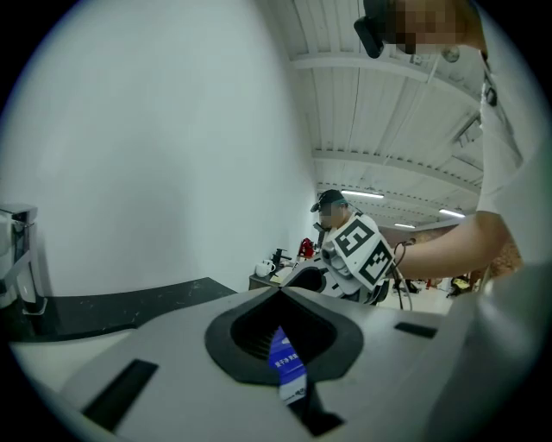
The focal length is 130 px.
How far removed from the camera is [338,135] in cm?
202.3

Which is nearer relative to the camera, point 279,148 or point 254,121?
point 254,121

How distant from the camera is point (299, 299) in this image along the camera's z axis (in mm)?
83

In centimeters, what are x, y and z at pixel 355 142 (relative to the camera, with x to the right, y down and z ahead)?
(148.9, -150.1, 202.8)

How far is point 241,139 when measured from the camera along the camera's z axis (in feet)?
1.840

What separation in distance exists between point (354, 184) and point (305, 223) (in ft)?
7.350

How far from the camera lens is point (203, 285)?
0.370 metres

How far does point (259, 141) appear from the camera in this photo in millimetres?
700

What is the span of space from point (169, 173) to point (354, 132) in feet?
8.703

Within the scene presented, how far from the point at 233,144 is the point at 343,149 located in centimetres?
266.9

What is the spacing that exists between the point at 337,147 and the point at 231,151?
2.611 metres

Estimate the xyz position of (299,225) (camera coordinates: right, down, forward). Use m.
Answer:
(0.393, 0.083, 2.249)

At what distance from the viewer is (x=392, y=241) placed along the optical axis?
5147mm

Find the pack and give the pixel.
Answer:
(288, 363)

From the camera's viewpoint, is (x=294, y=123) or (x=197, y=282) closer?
(x=197, y=282)

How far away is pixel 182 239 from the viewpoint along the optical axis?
36.6 centimetres

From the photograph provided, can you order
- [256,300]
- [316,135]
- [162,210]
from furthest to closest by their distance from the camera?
[316,135] → [162,210] → [256,300]

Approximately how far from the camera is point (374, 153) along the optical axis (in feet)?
6.917
